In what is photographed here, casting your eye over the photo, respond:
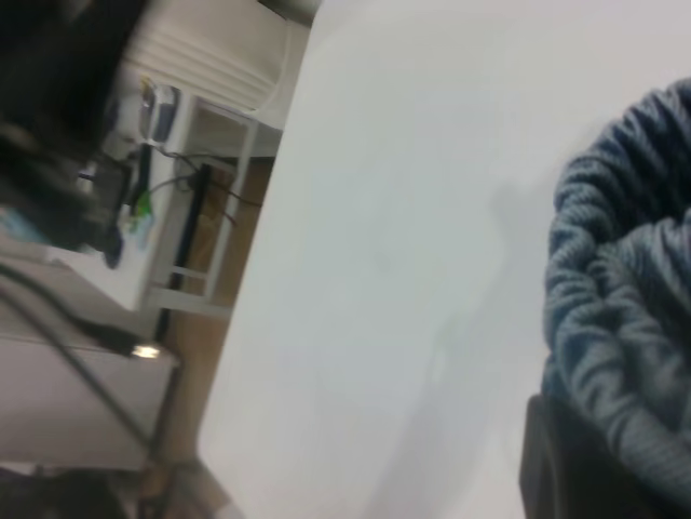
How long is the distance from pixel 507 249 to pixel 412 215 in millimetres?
123

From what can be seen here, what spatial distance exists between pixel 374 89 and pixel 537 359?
0.369 m

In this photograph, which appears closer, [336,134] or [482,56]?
[482,56]

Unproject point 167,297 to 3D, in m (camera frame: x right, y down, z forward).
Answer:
(-0.486, 0.091, 1.863)

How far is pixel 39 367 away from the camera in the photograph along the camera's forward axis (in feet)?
9.653

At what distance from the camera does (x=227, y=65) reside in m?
0.934

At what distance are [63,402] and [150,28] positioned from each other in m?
2.571

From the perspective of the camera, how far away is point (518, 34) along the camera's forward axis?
537 mm

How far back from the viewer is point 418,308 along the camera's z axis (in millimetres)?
560

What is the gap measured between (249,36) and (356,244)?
0.436 meters

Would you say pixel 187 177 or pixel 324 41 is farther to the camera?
pixel 187 177

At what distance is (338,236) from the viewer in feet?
2.259

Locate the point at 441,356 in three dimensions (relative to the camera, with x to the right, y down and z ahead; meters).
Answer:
(0.081, 0.072, 0.525)

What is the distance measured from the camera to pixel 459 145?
22.26 inches

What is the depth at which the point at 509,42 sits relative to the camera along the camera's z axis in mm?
545

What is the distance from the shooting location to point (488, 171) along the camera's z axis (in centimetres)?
52.9

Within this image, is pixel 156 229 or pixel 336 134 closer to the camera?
pixel 336 134

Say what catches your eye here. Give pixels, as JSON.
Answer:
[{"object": "ruched waistband", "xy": [632, 325]}]
